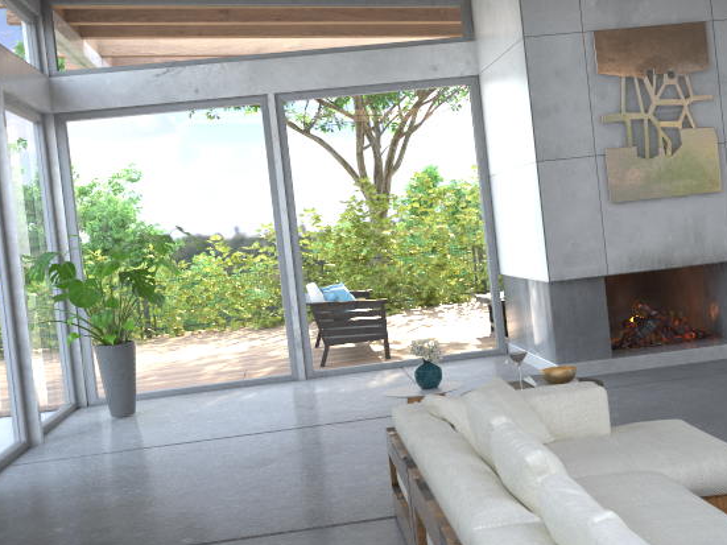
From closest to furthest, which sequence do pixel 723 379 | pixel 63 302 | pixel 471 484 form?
pixel 471 484 < pixel 723 379 < pixel 63 302

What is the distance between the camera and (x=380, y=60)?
11.0 m

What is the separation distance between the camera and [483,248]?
1117 centimetres

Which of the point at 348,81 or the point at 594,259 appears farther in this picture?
the point at 348,81

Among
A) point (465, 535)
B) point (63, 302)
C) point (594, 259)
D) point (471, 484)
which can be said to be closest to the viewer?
point (465, 535)

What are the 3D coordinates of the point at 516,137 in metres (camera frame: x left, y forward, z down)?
(-1.27, 9.64, -1.12)

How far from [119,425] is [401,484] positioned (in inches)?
193

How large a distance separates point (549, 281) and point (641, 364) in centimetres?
100

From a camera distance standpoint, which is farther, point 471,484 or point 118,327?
point 118,327

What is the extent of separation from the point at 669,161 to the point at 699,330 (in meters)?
1.57

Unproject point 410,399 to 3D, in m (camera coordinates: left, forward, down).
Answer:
(-0.23, 5.58, 0.60)

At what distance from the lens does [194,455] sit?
764cm

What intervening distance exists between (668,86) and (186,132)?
446 centimetres

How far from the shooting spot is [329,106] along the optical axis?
1103 centimetres

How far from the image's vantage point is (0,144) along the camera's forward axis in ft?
28.9

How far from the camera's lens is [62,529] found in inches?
236

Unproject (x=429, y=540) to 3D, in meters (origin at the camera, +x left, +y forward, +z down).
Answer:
(-0.23, 4.09, 0.93)

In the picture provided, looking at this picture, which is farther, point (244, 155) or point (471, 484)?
point (244, 155)

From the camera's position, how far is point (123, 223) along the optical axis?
10.9 m

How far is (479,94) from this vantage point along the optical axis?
11135 millimetres

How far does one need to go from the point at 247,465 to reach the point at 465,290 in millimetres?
4495

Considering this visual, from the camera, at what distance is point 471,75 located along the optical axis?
36.3 ft

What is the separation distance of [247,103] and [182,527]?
592 centimetres
